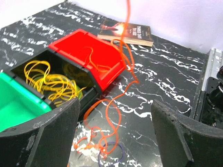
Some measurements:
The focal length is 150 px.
**Question:** Please compare the spot at pixel x=216, y=83 and the spot at pixel x=28, y=110 and say which is nearer to the camera.
**Answer:** Of the spot at pixel x=28, y=110 and the spot at pixel x=216, y=83, the one nearer the lens is the spot at pixel x=28, y=110.

**Question:** Say the depth of the black marbled tabletop seen at x=166, y=76.
**Answer:** The image puts the black marbled tabletop seen at x=166, y=76 at a depth of 18.6 inches.

**Question:** what depth is the red plastic bin seen at x=76, y=42 at
**Answer:** The depth at the red plastic bin seen at x=76, y=42 is 18.3 inches.

